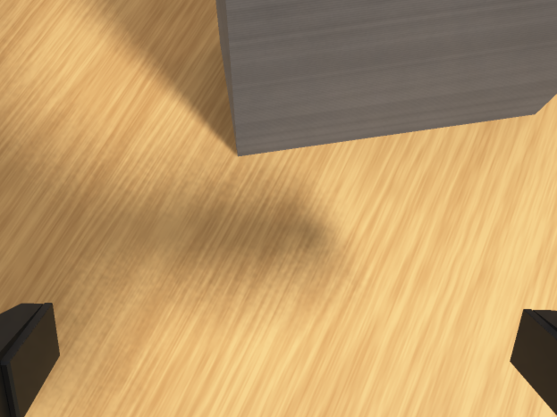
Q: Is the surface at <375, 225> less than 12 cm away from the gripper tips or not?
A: yes
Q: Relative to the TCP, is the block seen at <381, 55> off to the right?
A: yes
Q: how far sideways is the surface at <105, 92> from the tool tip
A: left 5.6 cm
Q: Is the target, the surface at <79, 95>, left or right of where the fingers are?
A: left
